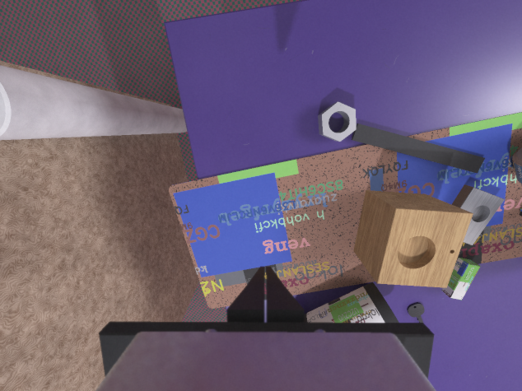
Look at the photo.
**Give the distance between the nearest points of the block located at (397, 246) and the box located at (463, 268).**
0.072 m

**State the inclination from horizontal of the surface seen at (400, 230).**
0°

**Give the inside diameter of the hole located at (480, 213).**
0.023 m

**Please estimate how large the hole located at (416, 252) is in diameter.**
0.040 m

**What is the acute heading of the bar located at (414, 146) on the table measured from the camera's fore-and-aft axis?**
80°

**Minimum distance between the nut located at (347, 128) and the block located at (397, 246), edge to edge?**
0.079 m

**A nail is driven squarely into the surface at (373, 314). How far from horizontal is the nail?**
47°

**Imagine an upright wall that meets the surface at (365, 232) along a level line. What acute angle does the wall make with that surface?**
0°

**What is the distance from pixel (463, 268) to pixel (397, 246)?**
0.163 m

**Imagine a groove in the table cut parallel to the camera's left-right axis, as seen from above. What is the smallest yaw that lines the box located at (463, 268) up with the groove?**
79°

